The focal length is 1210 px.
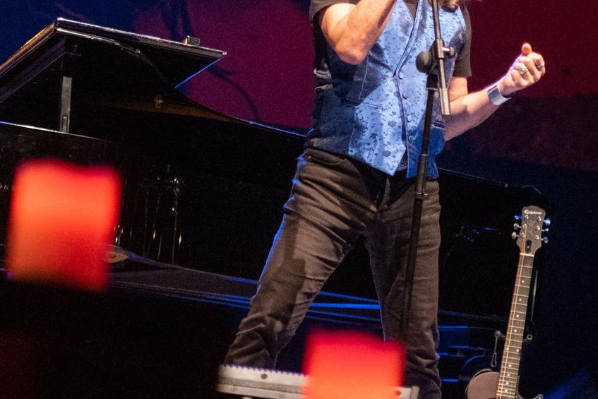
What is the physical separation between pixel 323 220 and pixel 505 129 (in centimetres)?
282

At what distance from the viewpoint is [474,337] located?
4.34 m

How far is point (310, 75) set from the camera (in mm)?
5172

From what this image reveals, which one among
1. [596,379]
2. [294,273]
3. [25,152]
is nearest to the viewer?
[294,273]

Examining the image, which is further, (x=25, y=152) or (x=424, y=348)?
(x=25, y=152)

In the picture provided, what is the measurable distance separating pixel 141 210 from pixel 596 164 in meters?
2.53

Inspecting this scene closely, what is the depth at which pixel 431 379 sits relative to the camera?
109 inches

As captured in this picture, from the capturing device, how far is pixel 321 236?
2.70 metres

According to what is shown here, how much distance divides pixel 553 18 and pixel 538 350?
1454 mm

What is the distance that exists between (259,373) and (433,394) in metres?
0.53

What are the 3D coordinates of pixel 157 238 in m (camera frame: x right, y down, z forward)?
(-0.43, 0.12, 3.71)

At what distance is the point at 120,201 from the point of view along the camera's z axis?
11.7 feet

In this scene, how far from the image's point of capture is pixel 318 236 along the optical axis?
2.70 m

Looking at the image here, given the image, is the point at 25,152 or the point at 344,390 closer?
the point at 344,390

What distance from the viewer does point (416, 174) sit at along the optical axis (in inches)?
107

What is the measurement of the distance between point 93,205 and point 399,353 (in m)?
1.16

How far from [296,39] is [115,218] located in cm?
180

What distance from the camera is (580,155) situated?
5.43 meters

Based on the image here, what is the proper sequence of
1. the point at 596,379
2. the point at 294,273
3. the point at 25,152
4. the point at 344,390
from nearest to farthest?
the point at 344,390 → the point at 294,273 → the point at 25,152 → the point at 596,379

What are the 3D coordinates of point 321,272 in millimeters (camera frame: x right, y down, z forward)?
(49, 162, 2711)

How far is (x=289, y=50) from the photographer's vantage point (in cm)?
512

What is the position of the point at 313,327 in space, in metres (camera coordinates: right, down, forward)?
(0.05, 0.49, 4.71)

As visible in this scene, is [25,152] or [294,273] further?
[25,152]
